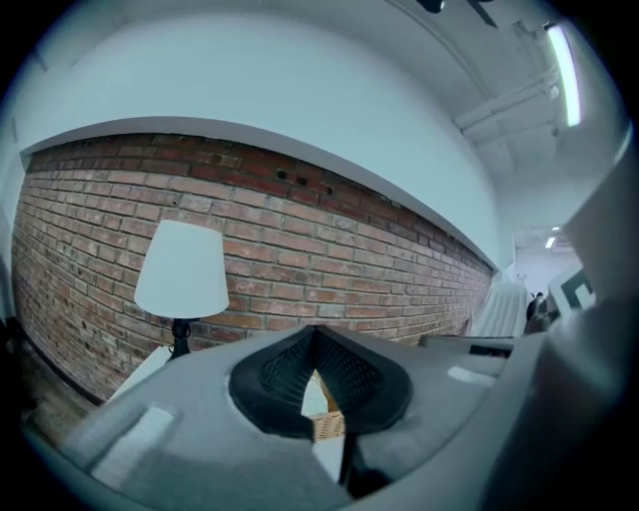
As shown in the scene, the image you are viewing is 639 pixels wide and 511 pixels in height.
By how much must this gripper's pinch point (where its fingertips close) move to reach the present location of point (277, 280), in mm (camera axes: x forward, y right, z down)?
(384, -145, 38)

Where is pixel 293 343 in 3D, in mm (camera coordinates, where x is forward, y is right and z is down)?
(77, -14, 51)

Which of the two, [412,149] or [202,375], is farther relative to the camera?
[412,149]

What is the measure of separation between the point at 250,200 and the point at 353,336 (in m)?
0.51

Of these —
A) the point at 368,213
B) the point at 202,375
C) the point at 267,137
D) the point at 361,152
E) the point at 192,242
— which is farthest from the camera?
the point at 368,213

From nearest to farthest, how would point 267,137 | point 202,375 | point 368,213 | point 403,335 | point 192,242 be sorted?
point 202,375 < point 192,242 < point 267,137 < point 368,213 < point 403,335

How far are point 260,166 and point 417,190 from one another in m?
0.66

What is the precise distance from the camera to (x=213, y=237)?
268 mm

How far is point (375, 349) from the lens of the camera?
68 millimetres

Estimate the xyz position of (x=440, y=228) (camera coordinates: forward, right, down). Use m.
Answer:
(0.792, 0.776, -0.164)

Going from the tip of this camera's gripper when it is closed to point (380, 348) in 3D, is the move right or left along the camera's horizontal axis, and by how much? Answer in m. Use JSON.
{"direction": "right", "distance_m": 0.026}

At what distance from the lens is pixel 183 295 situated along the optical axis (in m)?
0.21

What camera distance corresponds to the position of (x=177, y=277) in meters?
0.20

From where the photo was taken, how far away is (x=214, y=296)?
25.7 cm

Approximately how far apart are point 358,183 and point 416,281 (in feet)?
2.05

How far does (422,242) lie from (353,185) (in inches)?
21.32

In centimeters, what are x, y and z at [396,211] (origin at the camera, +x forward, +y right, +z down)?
(70.2, 40.3, -21.9)

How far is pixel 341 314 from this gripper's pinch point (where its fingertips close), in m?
0.52

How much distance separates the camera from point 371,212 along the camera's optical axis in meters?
0.64

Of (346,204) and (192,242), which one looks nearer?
(192,242)

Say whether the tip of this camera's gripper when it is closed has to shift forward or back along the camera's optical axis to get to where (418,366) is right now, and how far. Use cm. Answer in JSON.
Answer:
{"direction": "back", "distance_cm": 6.2}

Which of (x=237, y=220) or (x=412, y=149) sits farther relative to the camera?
(x=412, y=149)

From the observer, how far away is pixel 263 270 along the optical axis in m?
0.48

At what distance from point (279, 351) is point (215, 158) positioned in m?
0.62

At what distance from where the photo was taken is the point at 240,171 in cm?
45.2

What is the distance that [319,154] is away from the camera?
43.4 cm

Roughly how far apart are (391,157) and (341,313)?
67.4 centimetres
